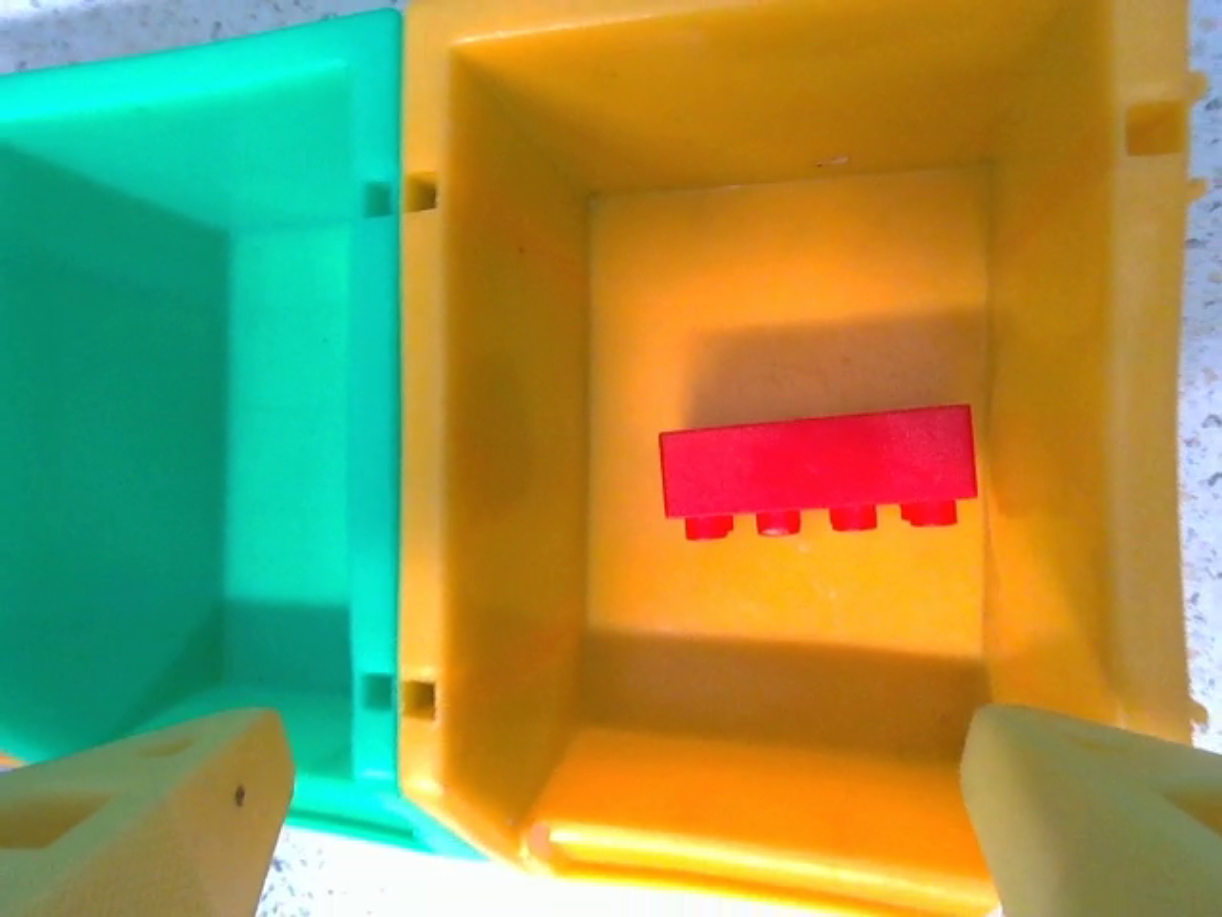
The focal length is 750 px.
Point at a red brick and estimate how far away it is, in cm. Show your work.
Pixel: (818, 465)
Opposite edges: (664, 486), (974, 462)
Span in the image = sqrt((974 - 664)^2 + (486 - 462)^2) = 311 px
True span ≈ 6.4 cm
Depth = focal length * true span / span in the image = 750 * 6.4 / 311 = 15.4 cm
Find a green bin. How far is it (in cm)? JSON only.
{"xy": [191, 344], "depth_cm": 22.1}
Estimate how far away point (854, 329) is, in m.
0.184
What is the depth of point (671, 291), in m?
0.197
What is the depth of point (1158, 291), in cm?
10.6
